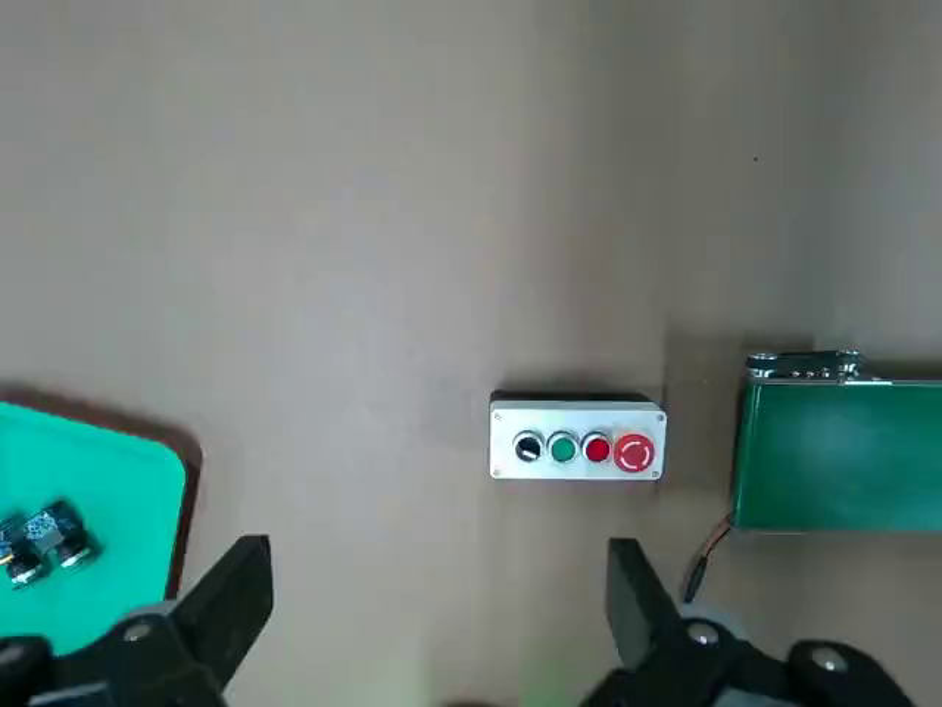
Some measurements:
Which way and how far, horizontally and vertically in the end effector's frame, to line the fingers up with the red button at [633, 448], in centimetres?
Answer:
right 15.3, down 8.0
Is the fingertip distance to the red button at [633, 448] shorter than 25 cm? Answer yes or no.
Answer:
no
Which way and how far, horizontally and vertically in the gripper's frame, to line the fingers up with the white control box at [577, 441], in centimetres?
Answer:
right 10.2, down 7.6
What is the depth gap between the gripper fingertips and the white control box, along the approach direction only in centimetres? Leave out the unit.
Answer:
39.1
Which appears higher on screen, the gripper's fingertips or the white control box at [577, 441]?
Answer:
the white control box at [577, 441]
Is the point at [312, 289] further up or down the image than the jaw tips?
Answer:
up
